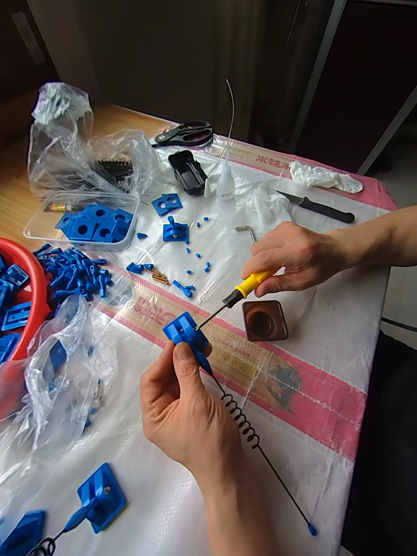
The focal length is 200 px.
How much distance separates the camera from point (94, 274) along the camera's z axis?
1.054ft

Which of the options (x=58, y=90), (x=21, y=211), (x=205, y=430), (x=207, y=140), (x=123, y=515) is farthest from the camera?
(x=207, y=140)

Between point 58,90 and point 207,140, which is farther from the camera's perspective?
point 207,140

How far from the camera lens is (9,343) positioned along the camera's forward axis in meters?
0.267

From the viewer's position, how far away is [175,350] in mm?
205

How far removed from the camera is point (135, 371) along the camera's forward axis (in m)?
0.268

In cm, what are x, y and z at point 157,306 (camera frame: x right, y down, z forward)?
(-7.8, 4.4, 30.5)

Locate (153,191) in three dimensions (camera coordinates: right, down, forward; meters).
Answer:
(-0.111, -0.173, 0.406)

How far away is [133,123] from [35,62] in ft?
0.781

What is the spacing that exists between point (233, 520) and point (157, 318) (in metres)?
0.213

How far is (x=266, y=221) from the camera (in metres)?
0.364

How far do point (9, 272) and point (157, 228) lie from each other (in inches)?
9.55

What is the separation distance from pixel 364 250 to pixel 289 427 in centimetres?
23.6

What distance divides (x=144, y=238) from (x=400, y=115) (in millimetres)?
2077

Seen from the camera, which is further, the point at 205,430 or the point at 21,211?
the point at 21,211

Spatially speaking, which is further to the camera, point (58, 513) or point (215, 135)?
point (215, 135)

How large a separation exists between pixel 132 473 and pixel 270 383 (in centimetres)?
18.7

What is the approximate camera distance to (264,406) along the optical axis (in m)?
0.245

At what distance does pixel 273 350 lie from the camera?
272 millimetres

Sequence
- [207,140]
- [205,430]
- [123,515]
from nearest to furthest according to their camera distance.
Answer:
1. [205,430]
2. [123,515]
3. [207,140]

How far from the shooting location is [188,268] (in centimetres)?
33.4

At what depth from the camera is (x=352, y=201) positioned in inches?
15.43

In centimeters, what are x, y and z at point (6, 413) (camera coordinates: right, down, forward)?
(-22.3, 14.9, 22.3)
